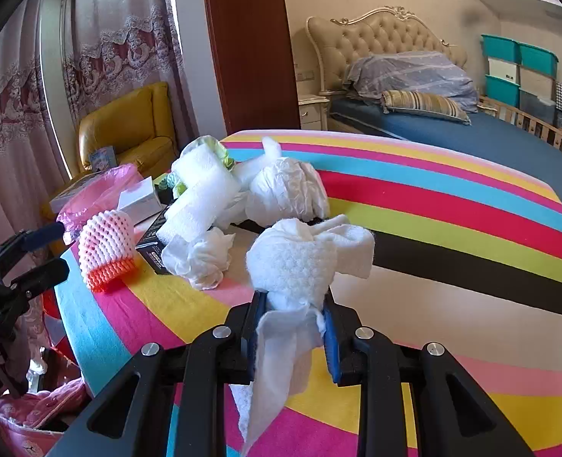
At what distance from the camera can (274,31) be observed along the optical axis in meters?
0.594

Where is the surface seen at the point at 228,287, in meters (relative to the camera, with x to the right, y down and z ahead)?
(-0.046, 0.051, 0.196)

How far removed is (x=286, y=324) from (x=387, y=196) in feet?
0.756

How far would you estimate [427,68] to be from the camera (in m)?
1.258

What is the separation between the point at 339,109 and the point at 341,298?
1791 mm

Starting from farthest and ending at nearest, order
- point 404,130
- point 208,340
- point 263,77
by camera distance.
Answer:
1. point 404,130
2. point 263,77
3. point 208,340

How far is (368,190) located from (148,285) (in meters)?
0.277

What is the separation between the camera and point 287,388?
8.9cm

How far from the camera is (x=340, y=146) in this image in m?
0.414

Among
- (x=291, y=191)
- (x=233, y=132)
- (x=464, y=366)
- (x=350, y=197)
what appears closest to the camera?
(x=464, y=366)

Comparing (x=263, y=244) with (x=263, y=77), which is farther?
(x=263, y=77)

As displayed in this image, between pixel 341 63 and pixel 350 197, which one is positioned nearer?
pixel 350 197

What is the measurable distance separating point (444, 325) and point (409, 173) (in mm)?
242

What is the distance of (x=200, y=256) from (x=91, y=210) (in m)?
0.355

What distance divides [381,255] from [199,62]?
1672mm

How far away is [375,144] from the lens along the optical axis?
0.404 meters

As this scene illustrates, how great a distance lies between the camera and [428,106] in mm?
1025

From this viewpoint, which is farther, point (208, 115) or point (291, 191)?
point (208, 115)

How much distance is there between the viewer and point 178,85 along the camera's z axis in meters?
1.412

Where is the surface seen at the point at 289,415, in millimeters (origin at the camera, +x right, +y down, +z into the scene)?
(3, 111, 108)

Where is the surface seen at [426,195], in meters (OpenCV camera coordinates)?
(0.183, -0.042, 0.255)

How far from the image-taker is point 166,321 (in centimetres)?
17.5

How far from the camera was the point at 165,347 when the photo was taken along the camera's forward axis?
0.507ft
